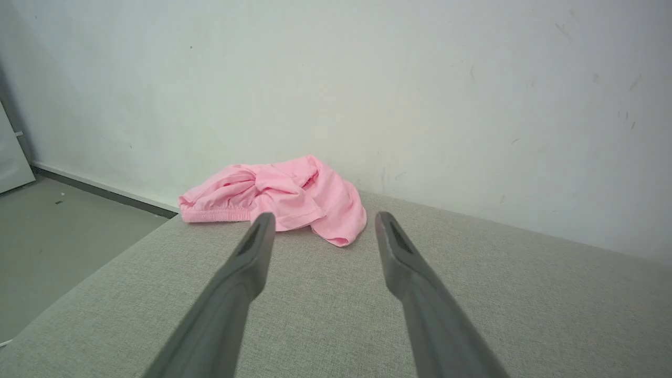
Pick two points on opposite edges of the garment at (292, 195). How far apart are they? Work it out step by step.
True size ≈ 24.1 cm
Edge pixels: (205, 182), (362, 206)
Size in pixels = sqrt((362 - 205)^2 + (206 - 182)^2) = 159 px
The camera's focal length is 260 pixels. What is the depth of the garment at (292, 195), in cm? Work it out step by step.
Depth = focal length * true size / size in pixels = 260 * 24.1 / 159 = 39.4 cm
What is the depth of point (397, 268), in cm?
7.8
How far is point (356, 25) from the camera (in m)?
0.503
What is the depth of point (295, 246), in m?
0.334
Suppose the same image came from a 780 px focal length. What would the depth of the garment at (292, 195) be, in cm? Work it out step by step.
Depth = focal length * true size / size in pixels = 780 * 24.1 / 159 = 118.2 cm
